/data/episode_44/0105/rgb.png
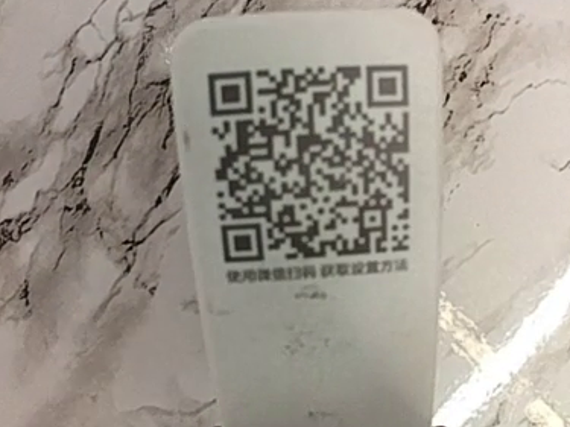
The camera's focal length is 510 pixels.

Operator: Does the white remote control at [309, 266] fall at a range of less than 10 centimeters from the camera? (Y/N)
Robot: Y.
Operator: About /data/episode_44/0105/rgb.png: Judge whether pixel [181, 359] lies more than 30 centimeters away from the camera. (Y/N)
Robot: N.
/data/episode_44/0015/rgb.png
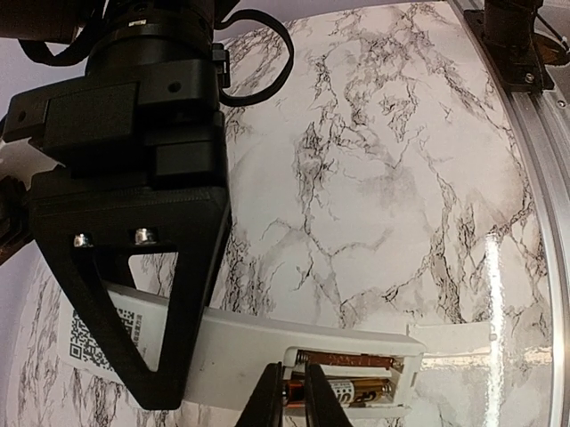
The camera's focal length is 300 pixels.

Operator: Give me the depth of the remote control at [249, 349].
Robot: 9.7 centimeters.
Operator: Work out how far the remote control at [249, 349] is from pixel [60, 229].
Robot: 7.3 centimeters.
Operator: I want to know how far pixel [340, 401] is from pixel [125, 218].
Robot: 9.6 centimeters.
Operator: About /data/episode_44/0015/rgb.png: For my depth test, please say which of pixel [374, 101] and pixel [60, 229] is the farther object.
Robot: Pixel [374, 101].
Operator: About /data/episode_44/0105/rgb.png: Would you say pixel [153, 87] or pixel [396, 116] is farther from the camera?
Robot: Pixel [153, 87].
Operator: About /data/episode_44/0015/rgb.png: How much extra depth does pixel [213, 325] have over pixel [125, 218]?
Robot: 2.1 centimeters.
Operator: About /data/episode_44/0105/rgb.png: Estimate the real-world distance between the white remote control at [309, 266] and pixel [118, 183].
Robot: 9.6 centimeters.
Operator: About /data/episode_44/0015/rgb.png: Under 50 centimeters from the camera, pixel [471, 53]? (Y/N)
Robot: Y.
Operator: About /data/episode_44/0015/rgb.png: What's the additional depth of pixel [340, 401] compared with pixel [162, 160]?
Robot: 2.6 centimeters.
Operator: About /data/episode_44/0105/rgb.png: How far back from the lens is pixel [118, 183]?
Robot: 14.6 centimeters.
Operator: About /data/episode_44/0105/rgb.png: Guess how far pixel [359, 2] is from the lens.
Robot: 14.1 centimeters.
